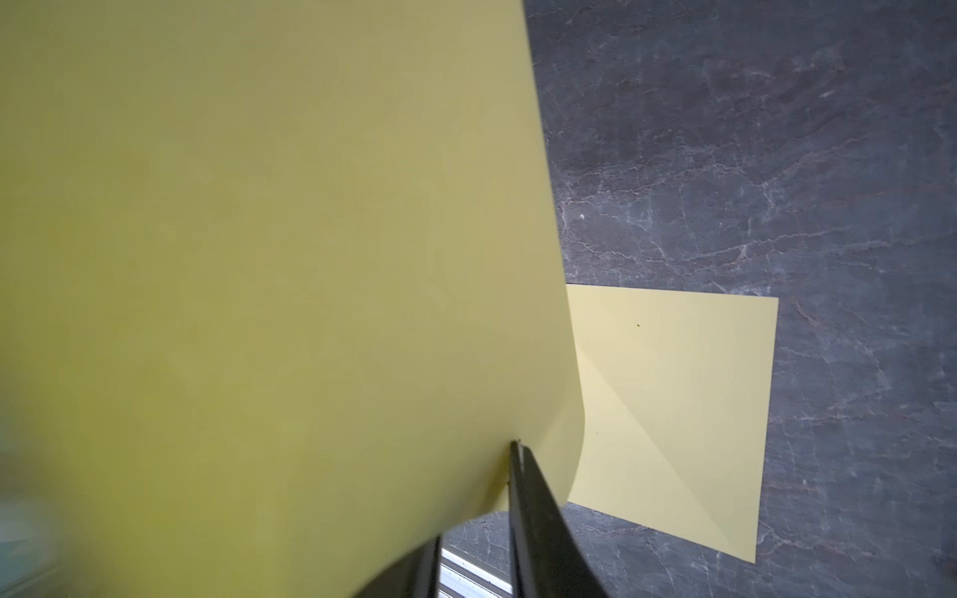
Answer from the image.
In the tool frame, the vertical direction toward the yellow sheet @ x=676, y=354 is down.
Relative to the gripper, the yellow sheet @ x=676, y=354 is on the right.
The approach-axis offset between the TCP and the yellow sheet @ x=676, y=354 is 164 millimetres.
